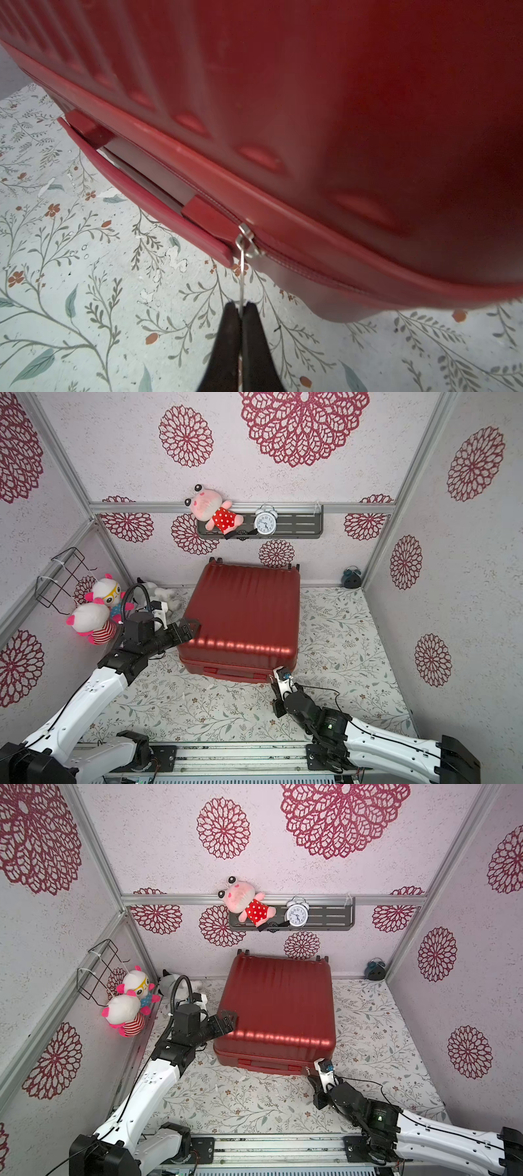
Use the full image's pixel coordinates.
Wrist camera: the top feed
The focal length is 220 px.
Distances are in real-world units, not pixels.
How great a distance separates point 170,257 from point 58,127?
337mm

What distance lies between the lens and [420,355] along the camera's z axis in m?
0.18

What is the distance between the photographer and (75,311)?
0.19 meters

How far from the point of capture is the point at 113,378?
0.17 metres

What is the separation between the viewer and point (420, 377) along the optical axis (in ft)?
0.56

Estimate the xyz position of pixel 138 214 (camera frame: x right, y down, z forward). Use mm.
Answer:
(-148, 21, 248)

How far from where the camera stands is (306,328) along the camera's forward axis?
0.18 meters

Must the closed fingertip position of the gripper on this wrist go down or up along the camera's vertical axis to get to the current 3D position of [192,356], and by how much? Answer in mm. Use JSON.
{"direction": "down", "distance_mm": 72}

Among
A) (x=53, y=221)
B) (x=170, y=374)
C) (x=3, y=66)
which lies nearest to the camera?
(x=170, y=374)

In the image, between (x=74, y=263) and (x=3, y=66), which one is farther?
(x=3, y=66)

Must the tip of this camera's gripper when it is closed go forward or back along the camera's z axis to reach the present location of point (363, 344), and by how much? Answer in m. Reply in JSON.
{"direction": "forward", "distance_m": 0.085}

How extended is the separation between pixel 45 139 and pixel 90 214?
8.14 inches

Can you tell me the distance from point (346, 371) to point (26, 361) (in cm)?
26.5

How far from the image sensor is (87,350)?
176mm

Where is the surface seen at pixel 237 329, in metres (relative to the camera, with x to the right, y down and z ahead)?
(-0.009, 0.044, 0.078)

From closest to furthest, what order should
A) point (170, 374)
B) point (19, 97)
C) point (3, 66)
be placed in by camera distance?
1. point (170, 374)
2. point (19, 97)
3. point (3, 66)

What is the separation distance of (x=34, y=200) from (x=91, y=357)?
22.1 cm

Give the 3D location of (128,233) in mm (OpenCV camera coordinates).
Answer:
(-151, 40, 235)

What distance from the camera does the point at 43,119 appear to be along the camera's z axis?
364 millimetres

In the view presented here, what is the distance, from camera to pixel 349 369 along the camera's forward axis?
0.17m

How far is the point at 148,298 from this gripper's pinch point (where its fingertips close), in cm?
14.7

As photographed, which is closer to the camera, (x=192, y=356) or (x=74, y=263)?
(x=192, y=356)

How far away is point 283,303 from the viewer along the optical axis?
0.20 meters

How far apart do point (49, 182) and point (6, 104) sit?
30.1cm

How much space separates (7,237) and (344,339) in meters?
0.38

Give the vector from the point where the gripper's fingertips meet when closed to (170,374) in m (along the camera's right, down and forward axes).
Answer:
(-0.063, 0.082, 0.072)

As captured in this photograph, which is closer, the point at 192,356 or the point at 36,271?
the point at 192,356
